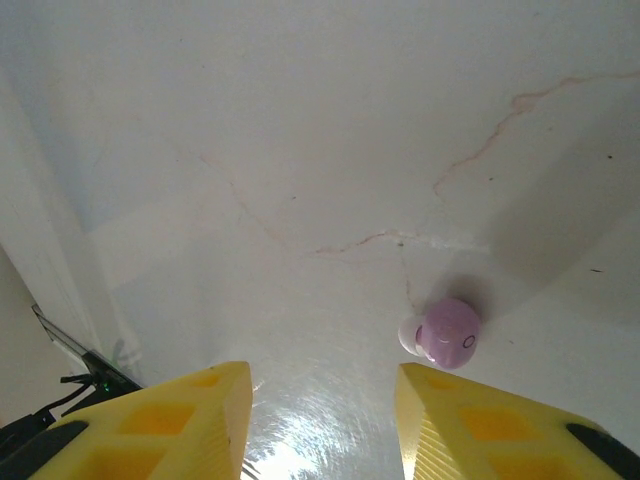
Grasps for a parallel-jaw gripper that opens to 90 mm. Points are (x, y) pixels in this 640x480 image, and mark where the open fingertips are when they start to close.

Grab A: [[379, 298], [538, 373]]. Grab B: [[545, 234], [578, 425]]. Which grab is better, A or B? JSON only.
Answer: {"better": "A", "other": "misses"}

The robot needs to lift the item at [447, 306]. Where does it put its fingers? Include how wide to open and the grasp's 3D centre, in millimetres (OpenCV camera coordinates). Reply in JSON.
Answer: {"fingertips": [[398, 286], [518, 362]], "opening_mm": 38, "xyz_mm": [40, 24, 114]}

